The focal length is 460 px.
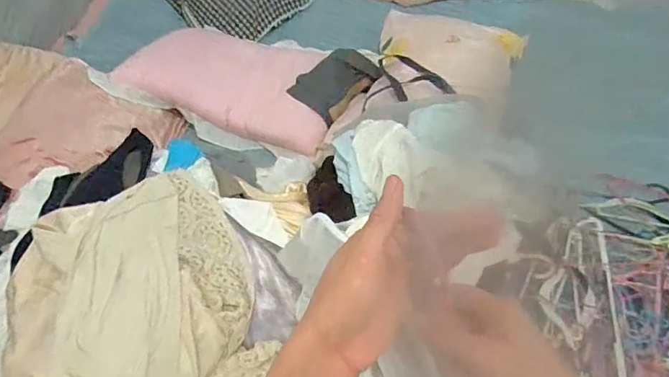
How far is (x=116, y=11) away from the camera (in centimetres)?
171.1

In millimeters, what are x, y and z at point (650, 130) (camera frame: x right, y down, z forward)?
(848, -155, 1234)

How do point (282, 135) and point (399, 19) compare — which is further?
point (399, 19)

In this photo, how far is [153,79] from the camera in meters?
1.32

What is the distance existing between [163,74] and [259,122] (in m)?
0.33

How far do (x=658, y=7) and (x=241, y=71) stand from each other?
125.3cm

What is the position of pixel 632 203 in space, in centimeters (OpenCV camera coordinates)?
(64.8, 3.3, 100.0)

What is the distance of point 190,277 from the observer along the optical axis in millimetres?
743

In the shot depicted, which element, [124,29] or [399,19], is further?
[124,29]

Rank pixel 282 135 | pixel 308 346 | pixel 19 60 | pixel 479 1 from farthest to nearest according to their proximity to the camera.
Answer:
pixel 479 1
pixel 19 60
pixel 282 135
pixel 308 346

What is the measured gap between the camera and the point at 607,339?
811 mm

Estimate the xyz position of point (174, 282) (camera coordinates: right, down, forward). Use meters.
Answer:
(-0.253, 0.148, 0.727)

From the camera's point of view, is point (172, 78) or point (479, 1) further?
point (479, 1)

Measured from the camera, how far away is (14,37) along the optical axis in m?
1.63

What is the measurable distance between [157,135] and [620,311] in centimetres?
115.6

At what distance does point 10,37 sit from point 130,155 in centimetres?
109.9

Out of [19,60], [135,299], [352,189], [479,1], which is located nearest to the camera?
[135,299]

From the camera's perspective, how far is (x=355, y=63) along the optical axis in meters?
1.28

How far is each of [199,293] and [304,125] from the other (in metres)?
0.62

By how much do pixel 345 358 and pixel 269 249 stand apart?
1.747ft

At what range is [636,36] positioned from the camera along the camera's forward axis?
1.38 metres

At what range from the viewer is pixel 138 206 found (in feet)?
2.66

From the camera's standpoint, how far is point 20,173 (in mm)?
1050
